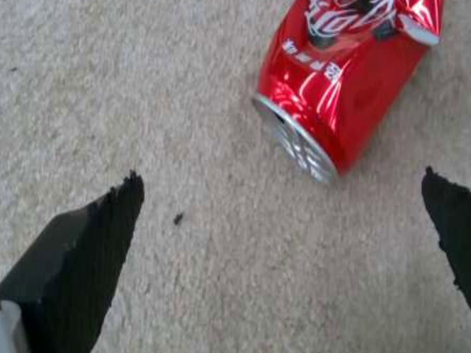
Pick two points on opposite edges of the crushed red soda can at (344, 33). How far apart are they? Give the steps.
True span ≈ 6.1 cm
Edge pixels: (292, 3), (413, 73)
Span in pixels = √((413 - 292)² + (73 - 3)²) = 140 px
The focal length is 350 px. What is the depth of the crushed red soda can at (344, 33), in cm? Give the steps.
Depth = focal length · true span / span in pixels = 350 · 6.1 / 140 = 15.2 cm
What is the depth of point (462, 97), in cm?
18.1
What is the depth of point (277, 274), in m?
0.168
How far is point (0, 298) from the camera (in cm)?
6.9
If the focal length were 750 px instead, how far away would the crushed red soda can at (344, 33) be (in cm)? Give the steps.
Depth = focal length · true span / span in pixels = 750 · 6.1 / 140 = 32.7 cm
